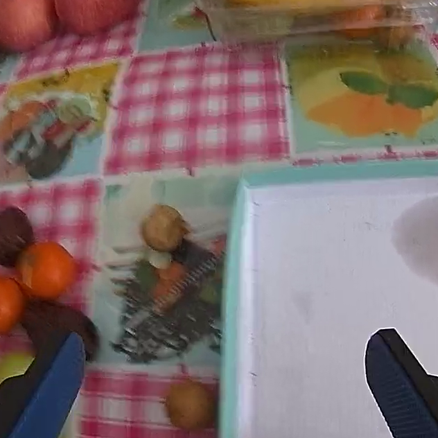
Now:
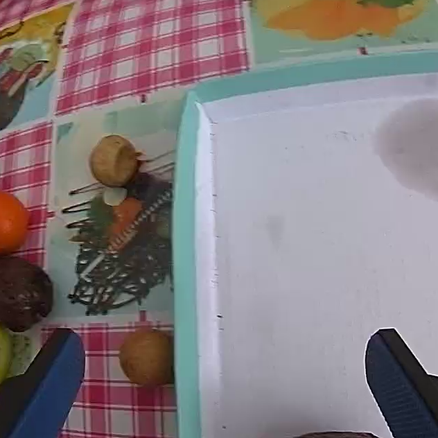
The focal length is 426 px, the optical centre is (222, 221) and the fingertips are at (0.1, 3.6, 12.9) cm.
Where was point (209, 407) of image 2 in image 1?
out of view
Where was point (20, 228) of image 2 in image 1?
[68, 278]
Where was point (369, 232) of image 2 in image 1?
[384, 310]
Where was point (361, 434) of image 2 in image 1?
out of view
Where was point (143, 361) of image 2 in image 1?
[188, 409]
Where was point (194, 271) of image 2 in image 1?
[236, 335]
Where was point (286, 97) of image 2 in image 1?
[321, 188]
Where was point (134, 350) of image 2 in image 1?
[179, 399]
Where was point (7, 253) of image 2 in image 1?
[55, 300]
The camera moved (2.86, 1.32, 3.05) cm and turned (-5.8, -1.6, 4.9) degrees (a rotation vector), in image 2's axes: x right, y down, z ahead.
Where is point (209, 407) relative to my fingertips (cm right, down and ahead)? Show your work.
In image 1: out of view, so can't triangulate
Depth by eye: about 16.4 cm
Right of the camera: about -0.5 cm
Down from the camera: about 7.7 cm
Offset = (right, down, depth) - fingertips = (-0.5, 7.7, 16.4) - (0.1, 3.6, 12.9) = (-0.6, 4.1, 3.5) cm
If I closed now, would that point be between the fingertips? no
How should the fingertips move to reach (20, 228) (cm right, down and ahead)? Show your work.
In image 1: (68, 278)
Lens distortion: too large to triangulate
Depth by eye: about 21.2 cm
Right of the camera: about -10.9 cm
Down from the camera: about 0.4 cm
Offset = (right, down, depth) - fingertips = (-10.9, 0.4, 21.2) - (0.1, 3.6, 12.9) = (-11.0, -3.2, 8.3) cm
If I closed now, would that point be between the fingertips? no
